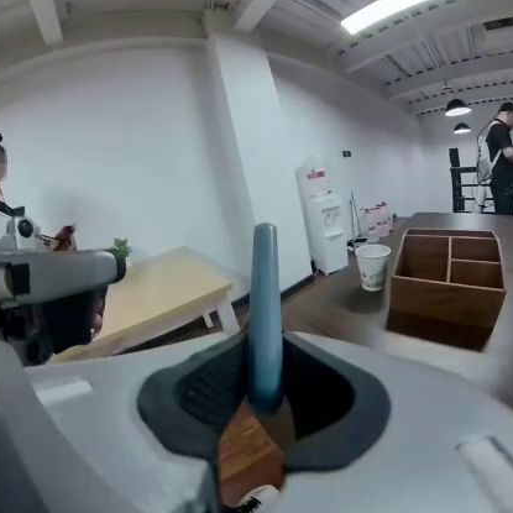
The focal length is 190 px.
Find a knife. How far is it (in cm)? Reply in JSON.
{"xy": [265, 299], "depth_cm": 10.2}
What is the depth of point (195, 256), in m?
1.006
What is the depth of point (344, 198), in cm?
226.6
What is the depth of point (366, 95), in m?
2.368
